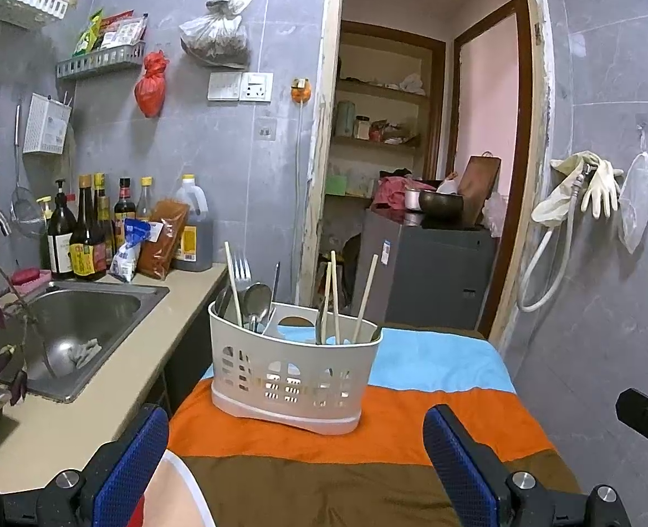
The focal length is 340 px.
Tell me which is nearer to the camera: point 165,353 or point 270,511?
point 270,511

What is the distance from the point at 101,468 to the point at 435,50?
8.378ft

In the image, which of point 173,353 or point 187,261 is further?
point 187,261

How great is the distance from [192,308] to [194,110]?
562 millimetres

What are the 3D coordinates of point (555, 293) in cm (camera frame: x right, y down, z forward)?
(79.8, 6.7, 97.0)

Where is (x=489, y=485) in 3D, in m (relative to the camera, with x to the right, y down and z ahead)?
(0.042, 0.051, 0.063)

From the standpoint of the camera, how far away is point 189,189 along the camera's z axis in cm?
82.5

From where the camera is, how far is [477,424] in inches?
16.06

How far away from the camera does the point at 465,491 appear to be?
0.226 ft

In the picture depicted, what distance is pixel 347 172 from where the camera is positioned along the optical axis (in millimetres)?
2244

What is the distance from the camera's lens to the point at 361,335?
0.38 m

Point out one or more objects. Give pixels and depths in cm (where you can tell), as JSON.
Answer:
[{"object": "spoons", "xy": [258, 299], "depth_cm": 38.1}, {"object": "white utensil holder", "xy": [291, 379], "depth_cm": 34.1}, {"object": "chopsticks", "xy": [336, 297]}, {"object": "sink", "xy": [80, 324], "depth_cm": 67.1}, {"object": "striped cloth", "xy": [402, 507], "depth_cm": 26.2}, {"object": "fork", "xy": [242, 268]}]

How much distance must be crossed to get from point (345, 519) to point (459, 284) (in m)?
1.34

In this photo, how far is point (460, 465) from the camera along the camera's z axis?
0.07 m

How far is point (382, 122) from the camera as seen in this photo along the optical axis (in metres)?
2.15

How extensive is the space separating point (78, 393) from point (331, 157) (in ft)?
6.92

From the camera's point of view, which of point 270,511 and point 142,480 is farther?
point 270,511

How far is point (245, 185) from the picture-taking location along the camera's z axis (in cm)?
90.5
